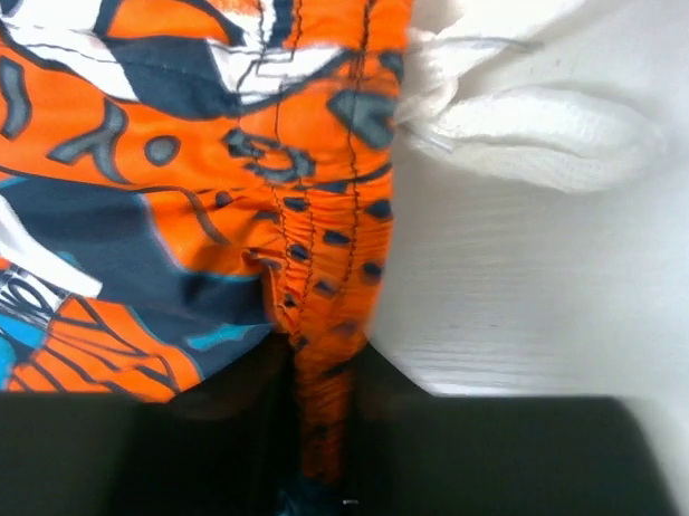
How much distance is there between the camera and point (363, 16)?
0.08 meters

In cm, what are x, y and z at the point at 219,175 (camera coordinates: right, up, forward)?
(-3.0, 1.9, 10.4)

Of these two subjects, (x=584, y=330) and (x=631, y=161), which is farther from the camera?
(x=584, y=330)

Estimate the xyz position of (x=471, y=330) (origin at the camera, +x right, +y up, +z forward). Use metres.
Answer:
(0.039, -0.022, 0.135)

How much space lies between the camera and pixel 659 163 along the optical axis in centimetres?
9.1

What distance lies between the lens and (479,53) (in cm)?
8.9

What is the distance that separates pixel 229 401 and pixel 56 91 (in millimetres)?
82

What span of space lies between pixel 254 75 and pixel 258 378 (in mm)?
60

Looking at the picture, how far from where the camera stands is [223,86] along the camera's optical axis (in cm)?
9.0

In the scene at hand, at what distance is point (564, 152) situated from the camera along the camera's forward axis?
0.314 ft

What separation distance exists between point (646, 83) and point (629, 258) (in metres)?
0.04

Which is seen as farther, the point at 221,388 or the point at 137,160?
the point at 137,160

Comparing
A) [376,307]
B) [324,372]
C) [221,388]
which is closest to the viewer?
[221,388]

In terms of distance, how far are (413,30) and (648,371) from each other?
0.11 meters

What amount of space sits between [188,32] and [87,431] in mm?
81

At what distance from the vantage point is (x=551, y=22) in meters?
0.08

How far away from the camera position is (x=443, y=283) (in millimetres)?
128

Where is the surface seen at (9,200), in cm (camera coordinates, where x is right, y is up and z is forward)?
(-9.1, 1.6, 11.6)

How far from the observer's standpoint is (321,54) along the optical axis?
0.267ft

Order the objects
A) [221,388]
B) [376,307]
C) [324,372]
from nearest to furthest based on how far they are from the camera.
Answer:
[221,388]
[324,372]
[376,307]

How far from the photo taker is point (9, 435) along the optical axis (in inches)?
1.22
